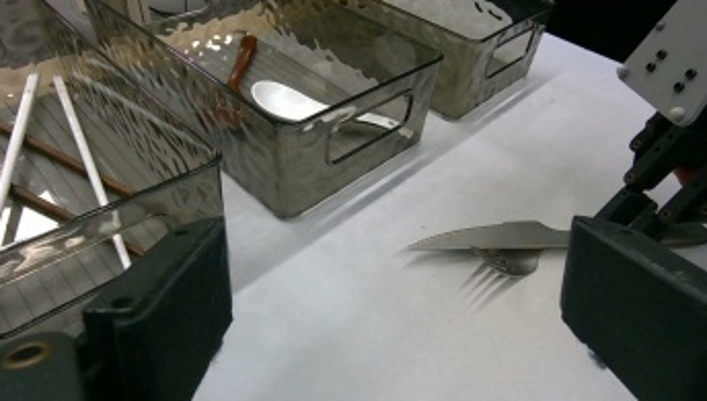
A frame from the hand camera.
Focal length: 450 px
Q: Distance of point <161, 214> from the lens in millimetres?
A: 210 mm
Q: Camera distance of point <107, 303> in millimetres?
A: 65 mm
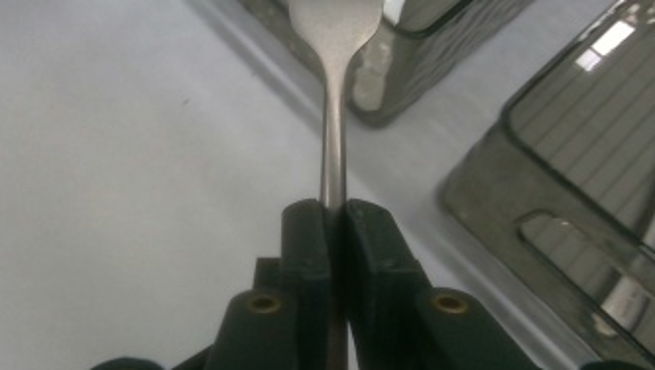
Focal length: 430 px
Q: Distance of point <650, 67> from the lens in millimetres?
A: 257 mm
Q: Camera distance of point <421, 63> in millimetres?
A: 186 mm
